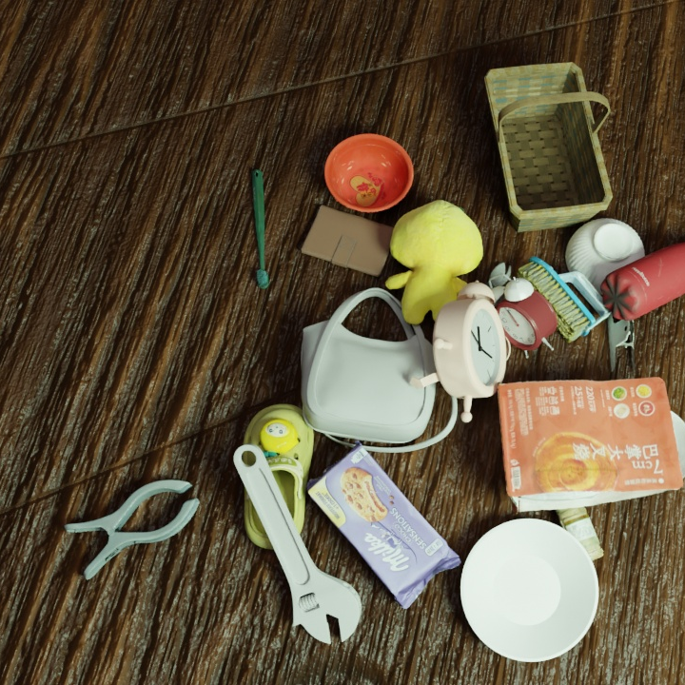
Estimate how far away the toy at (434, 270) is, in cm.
123.7
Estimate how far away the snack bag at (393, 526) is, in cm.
112.6
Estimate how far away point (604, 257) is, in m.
1.25
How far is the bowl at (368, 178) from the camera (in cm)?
129.7
